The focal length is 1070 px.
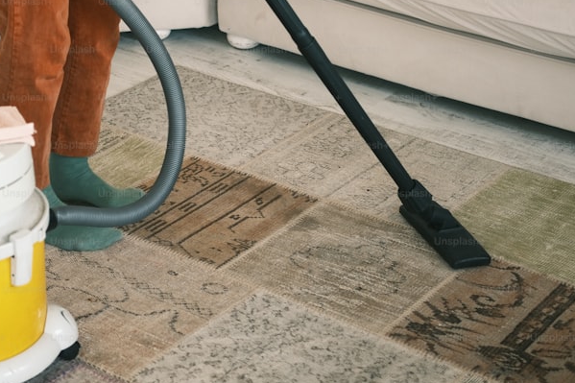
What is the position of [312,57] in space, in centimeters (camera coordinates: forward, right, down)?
(216, 5, -27)

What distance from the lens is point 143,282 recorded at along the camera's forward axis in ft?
6.82

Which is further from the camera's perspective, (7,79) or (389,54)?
(389,54)

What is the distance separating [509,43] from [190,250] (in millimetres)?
1011

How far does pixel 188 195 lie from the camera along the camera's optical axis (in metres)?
2.41

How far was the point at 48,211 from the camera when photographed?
171cm

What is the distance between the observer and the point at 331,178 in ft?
8.25

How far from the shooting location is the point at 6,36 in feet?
6.26

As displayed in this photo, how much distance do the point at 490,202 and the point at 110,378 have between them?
3.38 feet

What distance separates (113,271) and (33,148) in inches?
12.0

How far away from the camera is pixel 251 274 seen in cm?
213

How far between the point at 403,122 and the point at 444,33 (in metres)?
0.25

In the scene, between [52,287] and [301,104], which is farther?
[301,104]

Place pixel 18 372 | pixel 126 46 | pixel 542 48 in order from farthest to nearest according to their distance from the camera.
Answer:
pixel 126 46, pixel 542 48, pixel 18 372

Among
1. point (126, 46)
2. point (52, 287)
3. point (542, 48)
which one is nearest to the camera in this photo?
point (52, 287)

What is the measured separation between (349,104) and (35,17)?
684 millimetres

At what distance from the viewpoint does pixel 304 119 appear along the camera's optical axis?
9.21 ft

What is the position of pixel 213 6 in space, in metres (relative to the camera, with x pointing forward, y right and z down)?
(3.19, -0.22, -0.56)

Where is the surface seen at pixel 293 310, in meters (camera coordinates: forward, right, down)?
(2.02, 0.01, 0.22)

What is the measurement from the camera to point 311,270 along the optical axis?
7.06 feet

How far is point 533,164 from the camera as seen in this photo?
263 centimetres

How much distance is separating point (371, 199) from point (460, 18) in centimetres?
58

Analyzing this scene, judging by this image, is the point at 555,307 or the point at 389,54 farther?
the point at 389,54
